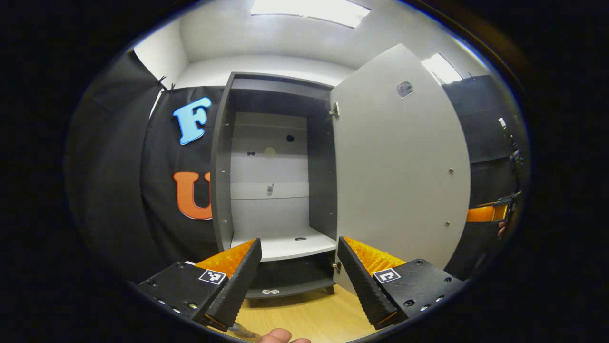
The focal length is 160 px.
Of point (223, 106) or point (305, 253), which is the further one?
point (305, 253)

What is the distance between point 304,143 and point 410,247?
1.999 ft

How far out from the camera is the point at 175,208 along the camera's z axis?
564mm

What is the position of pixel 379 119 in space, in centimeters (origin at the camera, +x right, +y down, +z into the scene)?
(16.9, -13.6, 28.7)

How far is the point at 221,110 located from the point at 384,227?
490 millimetres

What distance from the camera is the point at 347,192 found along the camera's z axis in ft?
1.338

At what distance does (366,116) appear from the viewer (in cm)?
32.4

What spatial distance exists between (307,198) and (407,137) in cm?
50.3

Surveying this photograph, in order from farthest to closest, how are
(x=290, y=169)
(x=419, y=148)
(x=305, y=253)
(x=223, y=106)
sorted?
1. (x=290, y=169)
2. (x=305, y=253)
3. (x=223, y=106)
4. (x=419, y=148)

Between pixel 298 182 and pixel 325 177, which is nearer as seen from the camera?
pixel 325 177

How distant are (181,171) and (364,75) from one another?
90.6cm

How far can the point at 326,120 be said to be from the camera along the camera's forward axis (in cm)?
50.5

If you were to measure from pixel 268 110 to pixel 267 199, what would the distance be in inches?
16.64

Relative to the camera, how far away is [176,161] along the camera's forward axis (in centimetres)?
61.3

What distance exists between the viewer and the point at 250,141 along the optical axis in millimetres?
598

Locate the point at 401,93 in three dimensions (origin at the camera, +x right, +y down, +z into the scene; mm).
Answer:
(197, -183, 218)

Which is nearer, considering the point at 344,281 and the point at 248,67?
the point at 344,281

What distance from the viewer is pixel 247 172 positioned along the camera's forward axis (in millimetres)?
579

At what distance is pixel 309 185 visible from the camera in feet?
2.115

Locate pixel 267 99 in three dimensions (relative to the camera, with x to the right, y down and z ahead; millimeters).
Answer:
(-124, -292, 461)

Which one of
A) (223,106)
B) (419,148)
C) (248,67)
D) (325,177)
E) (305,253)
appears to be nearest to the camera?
(419,148)

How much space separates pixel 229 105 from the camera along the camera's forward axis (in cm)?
37.5

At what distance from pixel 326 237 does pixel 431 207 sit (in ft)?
1.280
